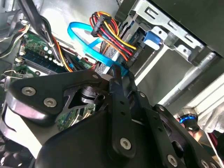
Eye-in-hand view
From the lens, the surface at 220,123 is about 69 cm away.
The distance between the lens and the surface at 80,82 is 9 cm.
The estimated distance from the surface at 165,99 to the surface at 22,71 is 30 cm.
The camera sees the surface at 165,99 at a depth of 17 cm.
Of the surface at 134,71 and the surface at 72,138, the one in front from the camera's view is the surface at 72,138.
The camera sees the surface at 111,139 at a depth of 6 cm.
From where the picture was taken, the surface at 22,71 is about 30 cm away.
